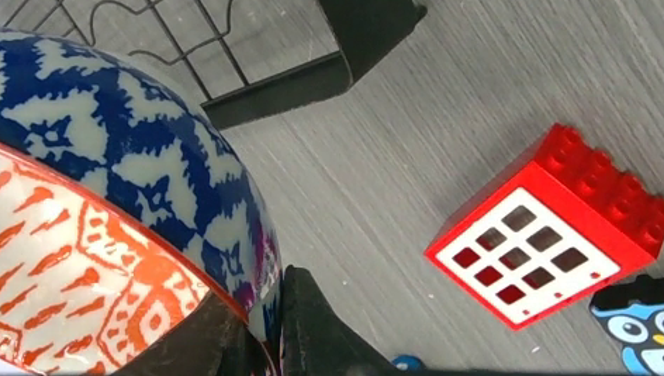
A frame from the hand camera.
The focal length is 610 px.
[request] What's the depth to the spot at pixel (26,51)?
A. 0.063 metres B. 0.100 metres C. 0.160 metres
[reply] B.
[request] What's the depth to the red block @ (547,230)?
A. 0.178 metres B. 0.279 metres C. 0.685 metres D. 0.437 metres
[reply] B.
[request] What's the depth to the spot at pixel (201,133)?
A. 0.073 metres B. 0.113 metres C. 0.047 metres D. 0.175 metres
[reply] B.
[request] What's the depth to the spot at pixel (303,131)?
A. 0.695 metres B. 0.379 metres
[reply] B.
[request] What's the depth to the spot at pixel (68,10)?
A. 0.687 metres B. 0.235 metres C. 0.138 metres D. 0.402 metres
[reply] D.
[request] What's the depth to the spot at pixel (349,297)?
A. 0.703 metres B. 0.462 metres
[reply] B.
